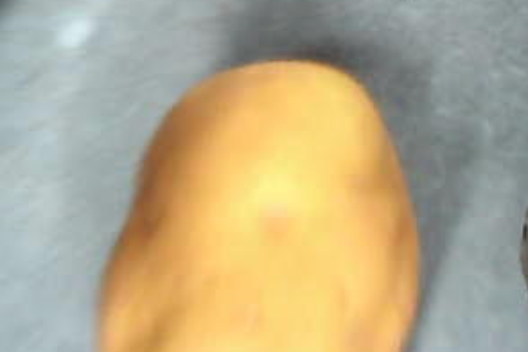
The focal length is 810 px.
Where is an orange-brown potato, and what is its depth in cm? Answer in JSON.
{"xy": [259, 284], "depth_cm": 12.3}
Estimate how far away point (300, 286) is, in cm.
12.4
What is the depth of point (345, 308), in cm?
12.6
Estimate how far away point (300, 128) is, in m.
0.140
